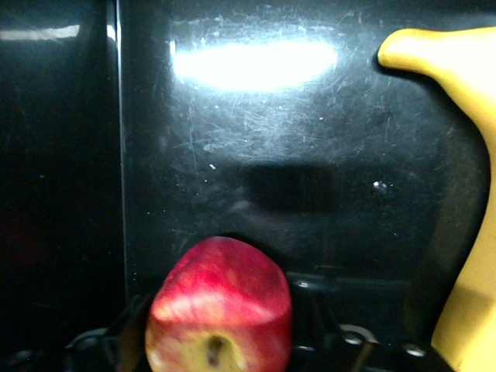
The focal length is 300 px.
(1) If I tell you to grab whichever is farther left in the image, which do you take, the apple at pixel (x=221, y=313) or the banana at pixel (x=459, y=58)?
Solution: the apple
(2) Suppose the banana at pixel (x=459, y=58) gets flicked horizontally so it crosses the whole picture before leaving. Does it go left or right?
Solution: left
